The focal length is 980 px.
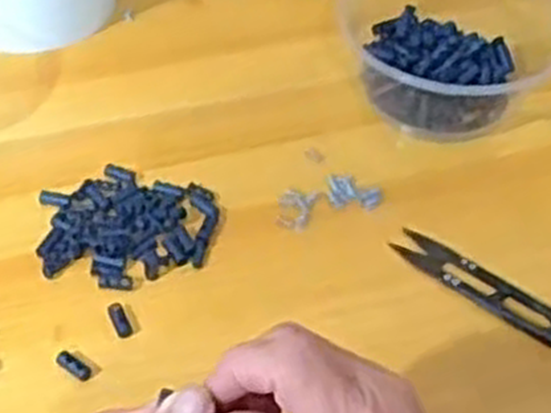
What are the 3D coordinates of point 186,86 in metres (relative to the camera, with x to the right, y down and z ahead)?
(-0.057, -0.074, 0.615)

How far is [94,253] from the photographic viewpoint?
20.18 inches

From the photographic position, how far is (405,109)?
587 millimetres

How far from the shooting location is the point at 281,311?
502 mm

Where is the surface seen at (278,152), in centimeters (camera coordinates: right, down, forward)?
(0.1, -3.0, 57.4)

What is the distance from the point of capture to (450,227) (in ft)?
1.782

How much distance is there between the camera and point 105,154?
56.4cm

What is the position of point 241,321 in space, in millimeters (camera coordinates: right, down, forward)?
(-18, 58, 494)

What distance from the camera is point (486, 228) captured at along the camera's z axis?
0.546 m

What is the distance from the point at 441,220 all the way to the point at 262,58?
0.168 metres

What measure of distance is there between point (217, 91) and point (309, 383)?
33.5cm

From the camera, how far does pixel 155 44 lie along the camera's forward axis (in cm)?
64.1

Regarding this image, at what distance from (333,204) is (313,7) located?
0.169m

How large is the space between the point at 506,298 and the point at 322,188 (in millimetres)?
115

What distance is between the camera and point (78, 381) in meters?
0.465

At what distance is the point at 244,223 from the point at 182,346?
0.086 metres

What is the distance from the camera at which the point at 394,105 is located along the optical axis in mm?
589
